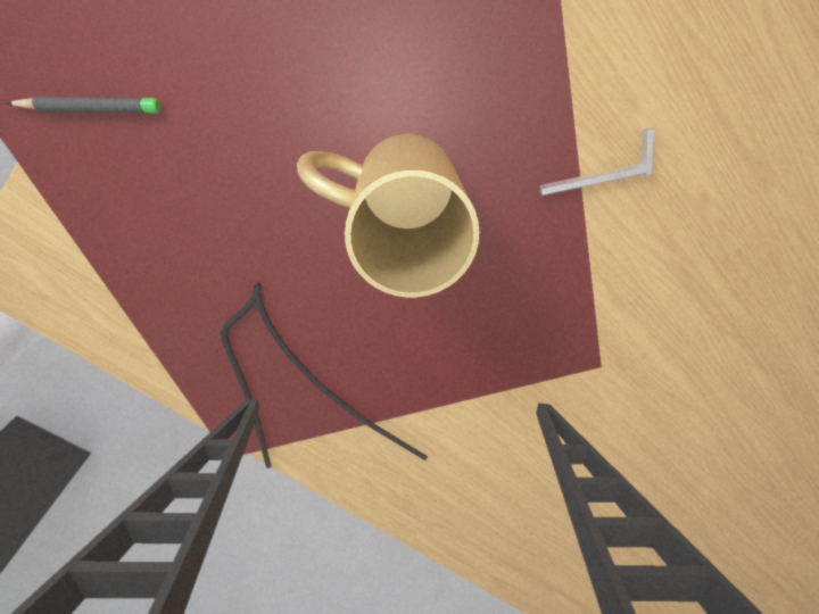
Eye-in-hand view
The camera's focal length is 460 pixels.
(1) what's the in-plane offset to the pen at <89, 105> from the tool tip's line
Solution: 20.5 cm to the left and 6.4 cm up.
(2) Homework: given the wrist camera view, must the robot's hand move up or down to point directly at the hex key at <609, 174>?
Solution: Up.
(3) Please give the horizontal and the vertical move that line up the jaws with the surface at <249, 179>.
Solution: 11.2 cm to the left and 1.3 cm up.
